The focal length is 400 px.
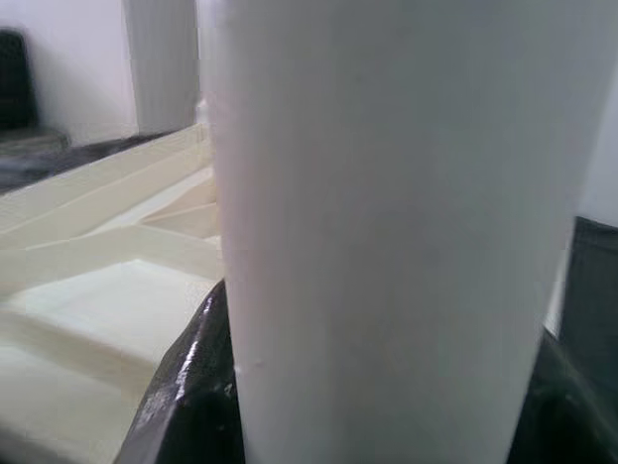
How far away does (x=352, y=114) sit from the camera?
0.047 m

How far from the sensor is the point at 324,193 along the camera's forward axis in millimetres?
51

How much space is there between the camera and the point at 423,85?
45mm

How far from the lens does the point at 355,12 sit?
0.142 ft

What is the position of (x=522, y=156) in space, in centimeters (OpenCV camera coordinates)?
(2.6, -0.9, 4.9)

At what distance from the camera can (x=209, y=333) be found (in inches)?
2.58

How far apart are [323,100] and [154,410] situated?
4.9cm

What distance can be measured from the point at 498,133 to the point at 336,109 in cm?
1.9

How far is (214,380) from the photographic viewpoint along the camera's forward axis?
2.32 inches

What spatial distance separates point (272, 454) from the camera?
0.058m

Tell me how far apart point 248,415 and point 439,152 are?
4.5 cm

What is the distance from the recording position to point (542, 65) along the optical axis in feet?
0.150

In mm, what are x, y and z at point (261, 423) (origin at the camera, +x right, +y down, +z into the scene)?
(-7, 28, 58)

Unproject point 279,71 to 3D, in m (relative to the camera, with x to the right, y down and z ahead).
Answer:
(-0.004, -0.019, 0.048)

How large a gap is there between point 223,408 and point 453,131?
0.049 metres

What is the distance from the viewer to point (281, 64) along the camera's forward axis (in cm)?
4.7

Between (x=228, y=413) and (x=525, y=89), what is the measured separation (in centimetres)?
5.9
